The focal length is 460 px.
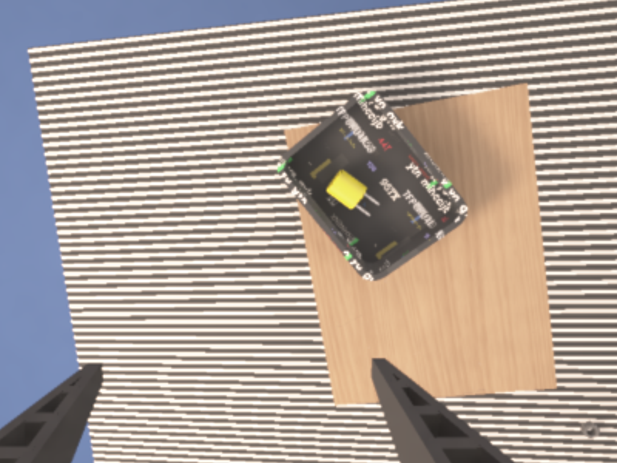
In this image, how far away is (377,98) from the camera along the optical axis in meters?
0.381

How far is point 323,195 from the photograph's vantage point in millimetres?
437

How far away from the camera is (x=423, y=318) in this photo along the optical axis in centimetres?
46.5

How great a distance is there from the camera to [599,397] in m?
0.474

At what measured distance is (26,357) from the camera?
1481 mm

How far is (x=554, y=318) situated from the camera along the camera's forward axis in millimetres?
458

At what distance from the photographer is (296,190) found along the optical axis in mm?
404
